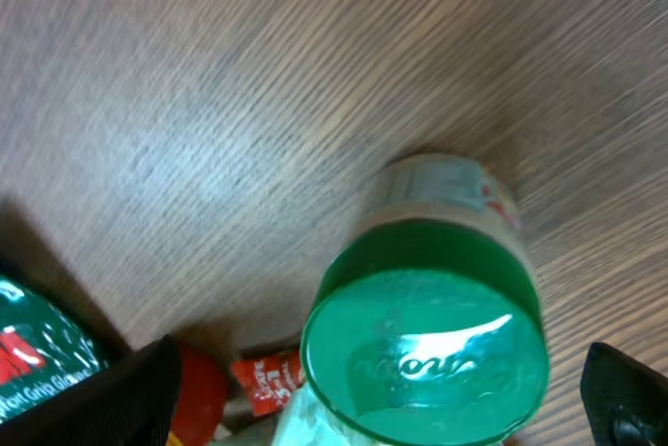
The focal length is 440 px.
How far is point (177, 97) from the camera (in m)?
0.184
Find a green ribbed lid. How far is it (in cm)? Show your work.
Position in the image: (426, 360)
Edges: (305, 332), (542, 332)
Size in the image = 542 - 305 = 237 px
Actual size ≈ 5.9 cm
Depth = focal length × actual size / size in the image = 440 × 5.9 / 237 = 11.0 cm
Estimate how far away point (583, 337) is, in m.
0.201
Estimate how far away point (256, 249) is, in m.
0.211
